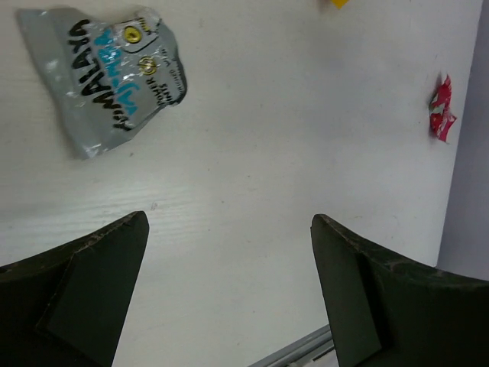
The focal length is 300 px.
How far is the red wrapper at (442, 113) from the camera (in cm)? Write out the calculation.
Actual span ~ 10.3 cm
Edge pixels: (441, 83), (444, 142)
Span in the image = sqrt((444 - 441)**2 + (142 - 83)**2) = 59 px
Depth = focal length * actual span / span in the image = 300 * 10.3 / 59 = 52.4 cm
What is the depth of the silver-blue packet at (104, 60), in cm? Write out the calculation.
Actual span ~ 9.0 cm
Edge pixels: (47, 88), (168, 29)
Span in the image = sqrt((168 - 47)**2 + (88 - 29)**2) = 135 px
Depth = focal length * actual span / span in the image = 300 * 9.0 / 135 = 20.0 cm
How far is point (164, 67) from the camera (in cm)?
21.1
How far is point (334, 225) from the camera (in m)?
0.122
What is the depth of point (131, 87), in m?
0.201
